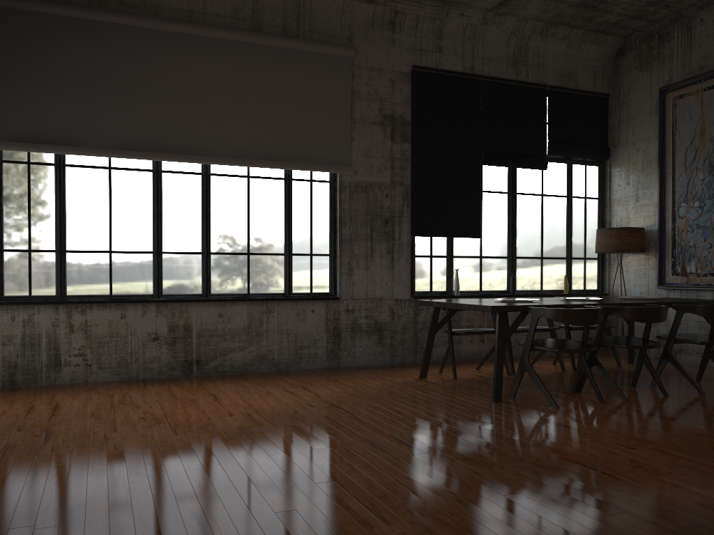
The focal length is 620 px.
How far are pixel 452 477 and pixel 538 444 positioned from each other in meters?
1.10

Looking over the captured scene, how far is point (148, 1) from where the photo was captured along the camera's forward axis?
7.67 meters

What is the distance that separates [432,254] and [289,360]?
2.73m

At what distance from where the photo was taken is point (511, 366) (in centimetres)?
817

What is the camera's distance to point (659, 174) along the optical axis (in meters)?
9.52

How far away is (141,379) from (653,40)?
9183 millimetres

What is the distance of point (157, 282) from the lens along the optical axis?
784 cm

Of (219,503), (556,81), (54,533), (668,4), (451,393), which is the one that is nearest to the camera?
(54,533)

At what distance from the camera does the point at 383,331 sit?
9007 mm

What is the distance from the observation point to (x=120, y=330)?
7633mm

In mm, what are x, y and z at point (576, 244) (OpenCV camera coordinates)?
(3717, -734, 10477)

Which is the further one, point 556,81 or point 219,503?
point 556,81

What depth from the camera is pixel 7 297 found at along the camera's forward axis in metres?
7.23

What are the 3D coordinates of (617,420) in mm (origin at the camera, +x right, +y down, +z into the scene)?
(2361, 1207, 5603)

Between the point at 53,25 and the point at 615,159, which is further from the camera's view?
the point at 615,159

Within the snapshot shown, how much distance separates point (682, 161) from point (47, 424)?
9.03m

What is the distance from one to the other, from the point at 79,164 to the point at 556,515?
6656 millimetres

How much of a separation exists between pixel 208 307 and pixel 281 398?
2047 mm

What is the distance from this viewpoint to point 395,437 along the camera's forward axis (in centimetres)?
502

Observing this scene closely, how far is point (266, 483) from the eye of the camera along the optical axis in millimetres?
3893

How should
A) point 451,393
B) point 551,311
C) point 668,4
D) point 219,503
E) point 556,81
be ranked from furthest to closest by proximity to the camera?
point 556,81, point 668,4, point 451,393, point 551,311, point 219,503

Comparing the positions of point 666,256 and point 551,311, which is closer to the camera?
point 551,311

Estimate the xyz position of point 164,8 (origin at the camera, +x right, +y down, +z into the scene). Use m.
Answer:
(-2.42, -3.51, 7.75)
